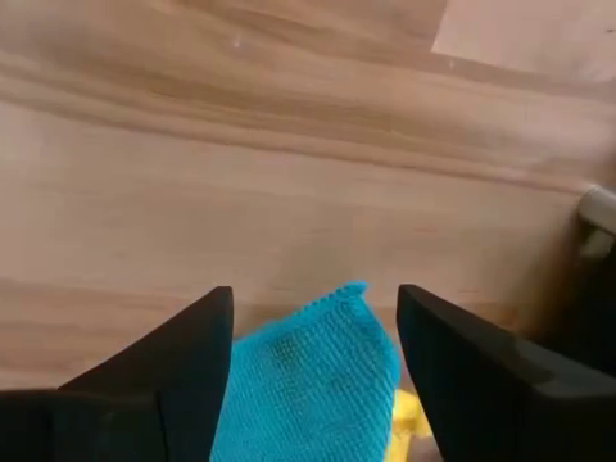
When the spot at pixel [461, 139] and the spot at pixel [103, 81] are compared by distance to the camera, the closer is the spot at pixel [103, 81].
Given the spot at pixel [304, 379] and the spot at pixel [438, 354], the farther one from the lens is the spot at pixel [304, 379].
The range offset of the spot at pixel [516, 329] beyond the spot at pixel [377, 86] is 2.0 inches.
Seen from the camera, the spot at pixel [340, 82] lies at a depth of 4.3 inches.
